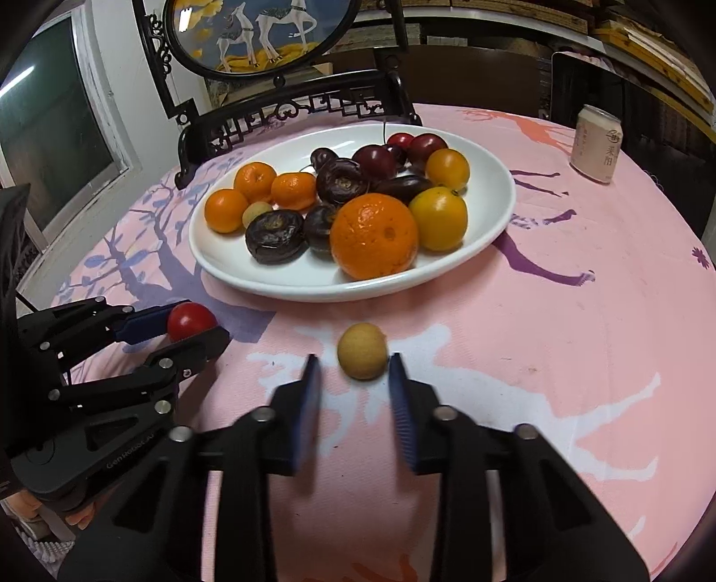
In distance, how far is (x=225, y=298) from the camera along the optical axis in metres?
0.17

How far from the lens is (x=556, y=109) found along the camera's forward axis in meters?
0.60

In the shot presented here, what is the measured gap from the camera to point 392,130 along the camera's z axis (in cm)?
26.9

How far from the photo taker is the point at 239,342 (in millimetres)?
151

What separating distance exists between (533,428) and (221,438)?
0.10 metres

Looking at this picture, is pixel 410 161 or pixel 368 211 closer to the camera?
pixel 368 211

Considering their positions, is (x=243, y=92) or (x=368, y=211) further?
(x=243, y=92)

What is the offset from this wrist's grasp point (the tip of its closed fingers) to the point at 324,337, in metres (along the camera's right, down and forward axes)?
(-0.017, -0.012, 0.015)

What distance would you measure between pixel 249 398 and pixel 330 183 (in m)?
0.15

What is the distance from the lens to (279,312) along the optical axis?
16.0 centimetres

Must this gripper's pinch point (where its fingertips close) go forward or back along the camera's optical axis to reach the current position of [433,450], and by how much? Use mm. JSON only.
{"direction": "back", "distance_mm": 62}

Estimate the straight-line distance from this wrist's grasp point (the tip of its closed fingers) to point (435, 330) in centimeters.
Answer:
4.5

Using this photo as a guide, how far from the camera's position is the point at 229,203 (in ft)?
0.61

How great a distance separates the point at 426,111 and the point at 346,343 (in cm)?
46.8

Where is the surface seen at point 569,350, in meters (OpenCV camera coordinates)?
(0.115, 0.031, 0.112)

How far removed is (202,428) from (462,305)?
15.7cm

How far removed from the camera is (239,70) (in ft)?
0.95

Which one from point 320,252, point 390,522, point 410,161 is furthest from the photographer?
point 410,161

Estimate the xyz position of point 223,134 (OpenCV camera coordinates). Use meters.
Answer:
(-0.224, -0.270, 0.377)

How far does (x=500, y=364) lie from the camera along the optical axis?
118 mm

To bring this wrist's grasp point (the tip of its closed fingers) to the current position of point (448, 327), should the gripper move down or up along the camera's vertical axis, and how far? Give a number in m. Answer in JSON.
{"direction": "up", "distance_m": 0.018}

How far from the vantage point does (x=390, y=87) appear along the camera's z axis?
333 mm

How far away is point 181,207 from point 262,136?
0.728 feet

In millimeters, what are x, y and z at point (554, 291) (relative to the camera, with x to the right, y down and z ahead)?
(123, -1, 137)

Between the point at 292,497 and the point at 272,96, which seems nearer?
the point at 292,497

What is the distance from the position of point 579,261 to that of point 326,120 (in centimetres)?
43.9

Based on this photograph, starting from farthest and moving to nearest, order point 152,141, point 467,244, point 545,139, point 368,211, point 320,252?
point 152,141
point 545,139
point 320,252
point 467,244
point 368,211
